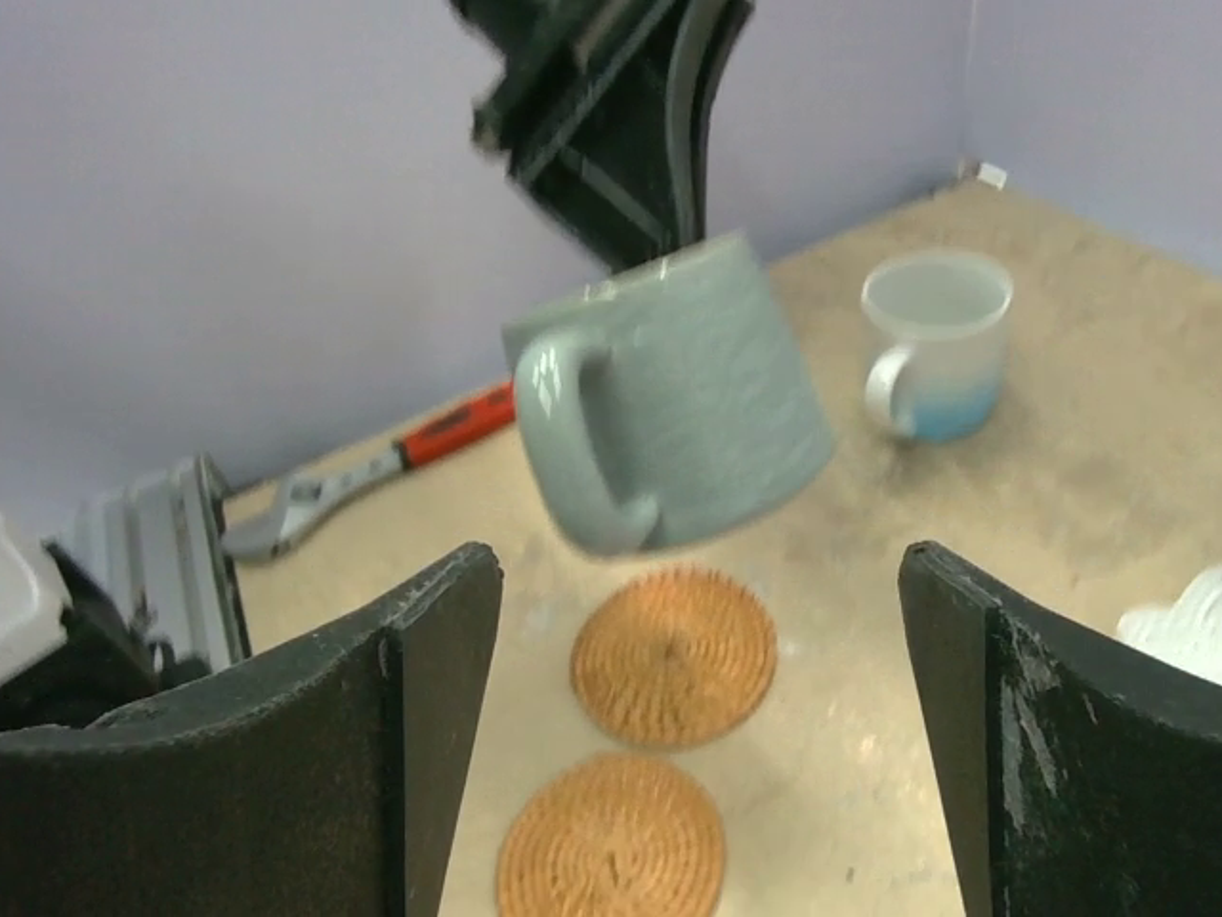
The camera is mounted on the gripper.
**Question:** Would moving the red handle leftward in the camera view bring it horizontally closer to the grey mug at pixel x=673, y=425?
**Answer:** no

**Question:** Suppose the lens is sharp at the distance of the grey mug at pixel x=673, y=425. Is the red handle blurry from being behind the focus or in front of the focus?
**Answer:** behind the focus

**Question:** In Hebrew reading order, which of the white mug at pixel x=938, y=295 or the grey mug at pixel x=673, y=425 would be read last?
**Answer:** the grey mug

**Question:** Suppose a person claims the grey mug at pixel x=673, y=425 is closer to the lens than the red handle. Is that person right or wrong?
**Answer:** right

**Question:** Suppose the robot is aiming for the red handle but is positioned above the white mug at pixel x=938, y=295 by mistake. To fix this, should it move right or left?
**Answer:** left

